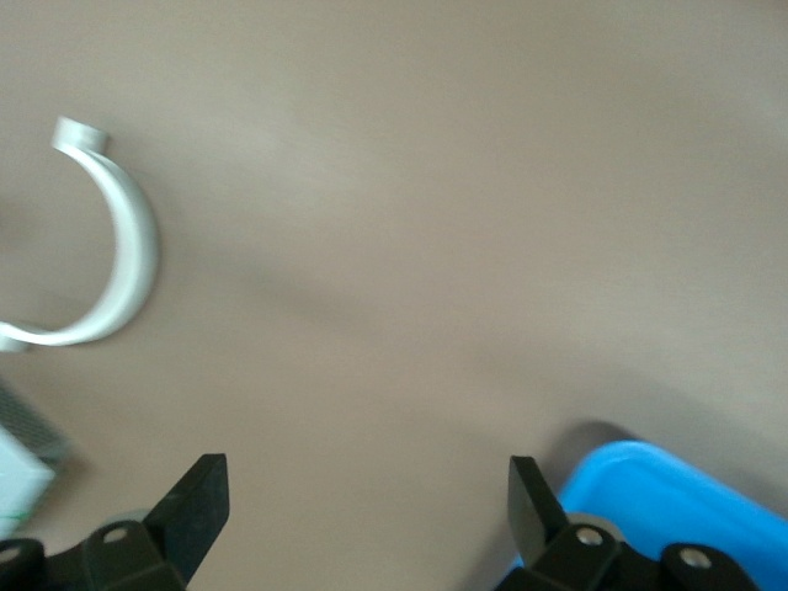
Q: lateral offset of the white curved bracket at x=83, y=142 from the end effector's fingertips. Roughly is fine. Left by 24 centimeters
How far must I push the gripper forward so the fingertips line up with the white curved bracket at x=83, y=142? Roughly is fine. ~22 centimeters
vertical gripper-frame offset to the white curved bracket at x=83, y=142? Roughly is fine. Up by 17 centimeters
